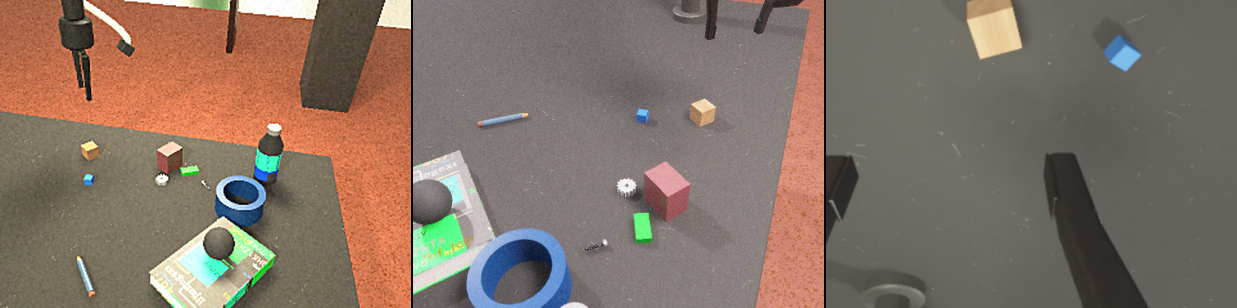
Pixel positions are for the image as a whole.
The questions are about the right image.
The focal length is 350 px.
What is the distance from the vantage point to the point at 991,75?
28.6 centimetres

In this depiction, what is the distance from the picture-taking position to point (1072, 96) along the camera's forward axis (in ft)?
1.026

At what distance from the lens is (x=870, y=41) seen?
0.248 meters

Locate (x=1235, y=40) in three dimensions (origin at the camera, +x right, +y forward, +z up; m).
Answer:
(0.161, 0.296, 0.092)

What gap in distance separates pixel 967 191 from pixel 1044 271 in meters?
0.217

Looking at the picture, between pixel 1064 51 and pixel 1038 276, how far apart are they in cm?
37.4

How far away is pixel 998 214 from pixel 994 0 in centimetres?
26.2

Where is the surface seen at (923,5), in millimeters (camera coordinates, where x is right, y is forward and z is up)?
(-76, 235, 104)

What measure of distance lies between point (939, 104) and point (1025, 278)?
0.341m

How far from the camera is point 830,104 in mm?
282

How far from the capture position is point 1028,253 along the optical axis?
495 millimetres

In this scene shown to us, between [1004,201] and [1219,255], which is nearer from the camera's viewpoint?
[1004,201]

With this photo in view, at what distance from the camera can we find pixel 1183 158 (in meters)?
0.393

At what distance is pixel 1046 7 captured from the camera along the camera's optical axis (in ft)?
0.824

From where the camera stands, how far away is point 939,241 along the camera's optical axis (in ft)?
1.478
